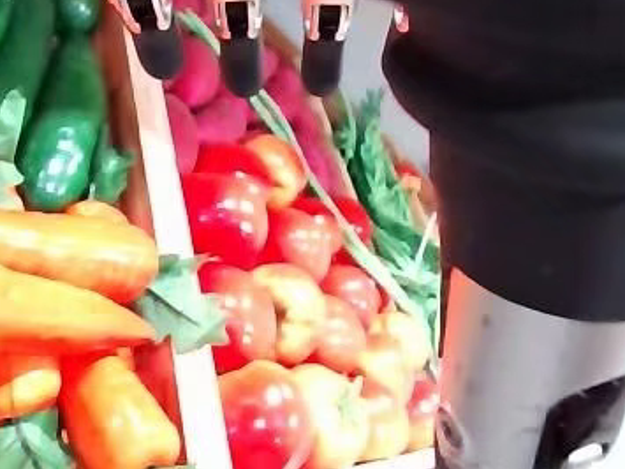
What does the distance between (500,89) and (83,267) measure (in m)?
0.20

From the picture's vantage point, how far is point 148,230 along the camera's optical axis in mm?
284

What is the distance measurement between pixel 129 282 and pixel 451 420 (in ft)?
0.59

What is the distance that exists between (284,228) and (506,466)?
0.969ft

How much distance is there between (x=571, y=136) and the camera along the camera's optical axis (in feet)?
0.19

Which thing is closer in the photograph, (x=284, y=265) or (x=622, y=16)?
(x=622, y=16)

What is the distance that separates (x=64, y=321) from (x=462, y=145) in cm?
18.9

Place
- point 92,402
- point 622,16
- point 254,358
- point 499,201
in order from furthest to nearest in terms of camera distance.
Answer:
point 254,358, point 92,402, point 499,201, point 622,16

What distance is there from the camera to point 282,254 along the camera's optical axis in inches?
14.81

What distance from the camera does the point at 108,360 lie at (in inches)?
9.14

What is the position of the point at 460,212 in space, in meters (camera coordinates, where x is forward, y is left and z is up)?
(0.075, -0.021, 0.003)

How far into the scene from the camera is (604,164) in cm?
5.8

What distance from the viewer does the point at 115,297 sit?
241mm

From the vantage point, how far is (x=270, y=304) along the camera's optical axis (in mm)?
327

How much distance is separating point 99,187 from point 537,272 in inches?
10.04

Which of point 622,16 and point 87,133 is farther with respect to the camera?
point 87,133

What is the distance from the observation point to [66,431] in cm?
22.5

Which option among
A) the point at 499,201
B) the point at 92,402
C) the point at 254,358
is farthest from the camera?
the point at 254,358

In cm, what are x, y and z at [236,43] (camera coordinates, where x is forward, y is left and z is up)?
(17.4, 2.5, 6.3)

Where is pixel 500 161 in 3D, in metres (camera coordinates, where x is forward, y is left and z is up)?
(0.064, -0.022, 0.009)

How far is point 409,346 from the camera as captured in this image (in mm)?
439

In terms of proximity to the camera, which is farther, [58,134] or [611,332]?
[58,134]
